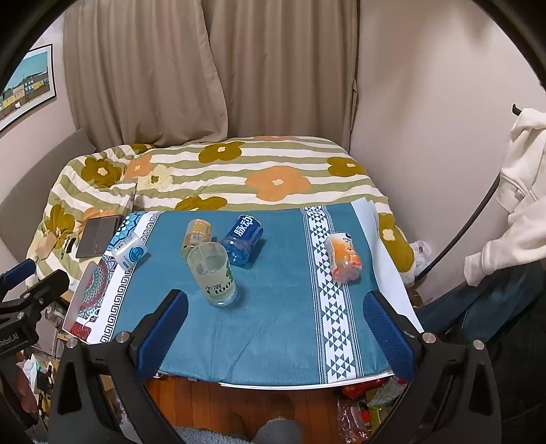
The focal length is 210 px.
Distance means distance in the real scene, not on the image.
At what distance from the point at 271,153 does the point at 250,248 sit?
86.6 cm

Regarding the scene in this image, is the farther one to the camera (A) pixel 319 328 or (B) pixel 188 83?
(B) pixel 188 83

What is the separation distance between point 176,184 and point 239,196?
0.376 m

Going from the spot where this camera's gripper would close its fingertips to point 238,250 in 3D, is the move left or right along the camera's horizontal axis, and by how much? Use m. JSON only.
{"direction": "left", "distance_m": 0.067}

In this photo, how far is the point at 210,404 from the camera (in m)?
0.714

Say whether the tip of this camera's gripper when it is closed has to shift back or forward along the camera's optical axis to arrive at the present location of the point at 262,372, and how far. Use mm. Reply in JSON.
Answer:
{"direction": "forward", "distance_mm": 142}

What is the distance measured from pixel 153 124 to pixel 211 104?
545 millimetres

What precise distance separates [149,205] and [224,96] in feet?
2.629

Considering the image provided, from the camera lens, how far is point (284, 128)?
56.06 inches

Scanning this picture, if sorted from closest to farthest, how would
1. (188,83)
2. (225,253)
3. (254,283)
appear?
(225,253) → (254,283) → (188,83)

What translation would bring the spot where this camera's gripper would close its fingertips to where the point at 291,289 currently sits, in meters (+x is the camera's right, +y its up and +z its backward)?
(0.032, -0.068, -0.250)

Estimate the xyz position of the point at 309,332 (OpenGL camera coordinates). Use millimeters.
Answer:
(60, -166, -320)

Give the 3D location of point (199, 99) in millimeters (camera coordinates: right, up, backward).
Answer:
(-495, 887, -1132)

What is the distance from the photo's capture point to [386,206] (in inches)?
29.48

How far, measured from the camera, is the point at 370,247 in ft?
1.398

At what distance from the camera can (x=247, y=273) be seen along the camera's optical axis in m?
0.403

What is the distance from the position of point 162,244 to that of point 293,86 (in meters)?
1.340

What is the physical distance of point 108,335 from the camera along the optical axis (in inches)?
11.13

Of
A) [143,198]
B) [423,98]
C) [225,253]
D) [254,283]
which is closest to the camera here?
[225,253]

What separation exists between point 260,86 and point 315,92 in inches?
15.37

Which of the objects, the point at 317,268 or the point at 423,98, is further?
the point at 423,98

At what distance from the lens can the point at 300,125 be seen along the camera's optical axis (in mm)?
1406

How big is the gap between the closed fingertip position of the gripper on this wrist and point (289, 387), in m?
0.234

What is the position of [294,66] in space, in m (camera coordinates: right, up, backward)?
(0.140, 1.118, -1.081)

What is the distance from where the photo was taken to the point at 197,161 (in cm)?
109.5

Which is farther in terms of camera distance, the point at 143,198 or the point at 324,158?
the point at 324,158

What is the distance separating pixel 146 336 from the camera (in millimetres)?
65
